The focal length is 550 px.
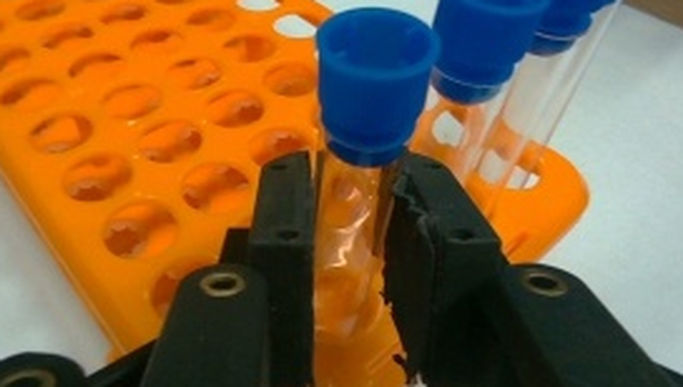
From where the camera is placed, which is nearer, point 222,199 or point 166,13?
point 222,199

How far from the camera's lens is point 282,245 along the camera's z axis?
0.241 ft

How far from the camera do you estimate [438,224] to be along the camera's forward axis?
0.077 meters

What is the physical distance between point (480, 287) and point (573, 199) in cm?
8.6

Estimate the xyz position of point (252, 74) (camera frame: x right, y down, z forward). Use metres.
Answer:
(-0.029, -0.039, 0.174)

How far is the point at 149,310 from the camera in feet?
0.384

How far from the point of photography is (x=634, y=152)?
239 mm

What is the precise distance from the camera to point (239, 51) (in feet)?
0.622

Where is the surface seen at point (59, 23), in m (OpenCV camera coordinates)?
(-0.101, -0.061, 0.185)

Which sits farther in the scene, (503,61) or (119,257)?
(119,257)

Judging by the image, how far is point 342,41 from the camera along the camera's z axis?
0.221 feet

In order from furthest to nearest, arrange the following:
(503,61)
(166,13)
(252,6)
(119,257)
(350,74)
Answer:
1. (252,6)
2. (166,13)
3. (119,257)
4. (503,61)
5. (350,74)

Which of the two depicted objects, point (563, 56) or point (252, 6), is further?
point (252, 6)

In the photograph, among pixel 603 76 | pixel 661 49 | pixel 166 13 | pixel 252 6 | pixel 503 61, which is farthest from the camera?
pixel 661 49

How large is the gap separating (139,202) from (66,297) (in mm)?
58

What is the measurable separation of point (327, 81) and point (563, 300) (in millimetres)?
40

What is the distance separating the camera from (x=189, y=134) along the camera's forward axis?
15.7 cm

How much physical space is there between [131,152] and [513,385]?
0.116 meters

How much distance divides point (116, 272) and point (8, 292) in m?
0.073

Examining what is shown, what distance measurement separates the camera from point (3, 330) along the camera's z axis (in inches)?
6.29

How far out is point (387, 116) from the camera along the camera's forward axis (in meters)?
0.066

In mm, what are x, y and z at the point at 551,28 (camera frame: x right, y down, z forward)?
(36, -29, 97)

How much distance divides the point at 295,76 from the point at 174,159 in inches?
2.05
